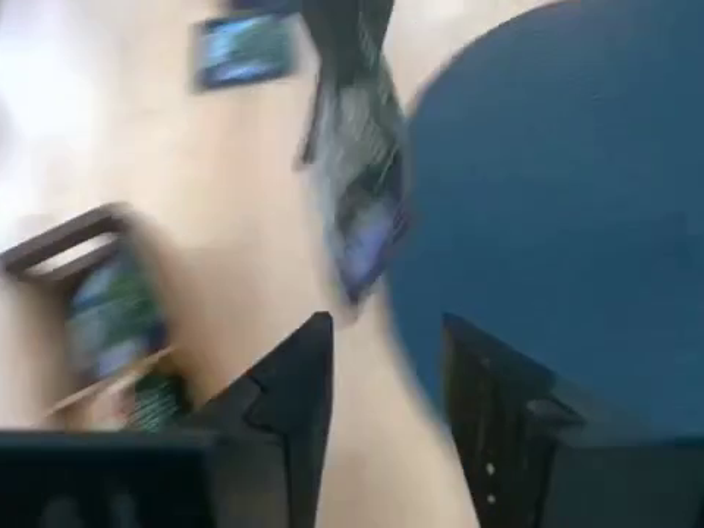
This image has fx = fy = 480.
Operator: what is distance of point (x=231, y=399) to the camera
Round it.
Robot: 0.07 meters
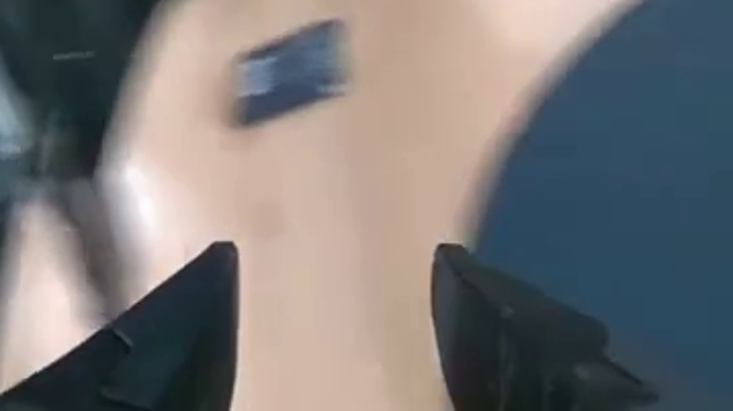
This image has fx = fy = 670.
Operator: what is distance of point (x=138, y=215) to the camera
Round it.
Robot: 0.43 meters
